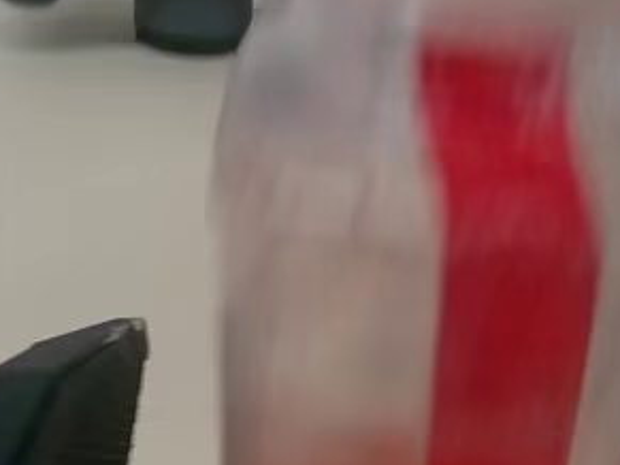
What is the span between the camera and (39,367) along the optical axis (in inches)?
3.10

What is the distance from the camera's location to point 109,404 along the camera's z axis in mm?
88

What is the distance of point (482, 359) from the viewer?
7.2 centimetres

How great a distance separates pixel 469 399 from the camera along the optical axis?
0.239ft

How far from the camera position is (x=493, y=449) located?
74mm

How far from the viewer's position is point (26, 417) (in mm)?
70

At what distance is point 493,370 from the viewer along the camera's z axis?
0.237 feet

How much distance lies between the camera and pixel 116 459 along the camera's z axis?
0.291 ft

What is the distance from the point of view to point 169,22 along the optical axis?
0.452m
